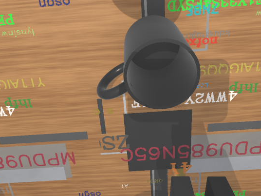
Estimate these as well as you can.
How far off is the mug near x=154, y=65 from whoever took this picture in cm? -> 32.9
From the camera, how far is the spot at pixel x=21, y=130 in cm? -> 37.3
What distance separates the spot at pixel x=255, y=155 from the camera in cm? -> 39.7
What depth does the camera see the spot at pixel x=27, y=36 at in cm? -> 31.4
